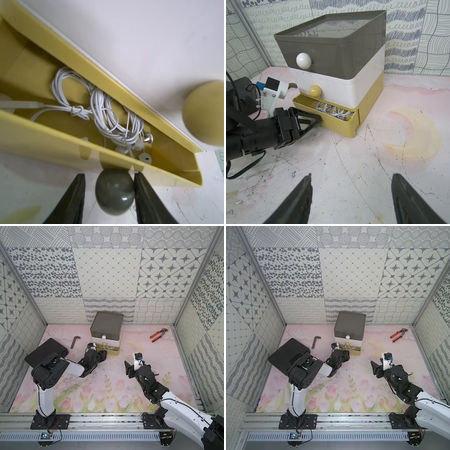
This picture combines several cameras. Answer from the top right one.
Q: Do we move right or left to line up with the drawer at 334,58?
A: left
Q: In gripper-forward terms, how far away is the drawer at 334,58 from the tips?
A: approx. 17.4 centimeters
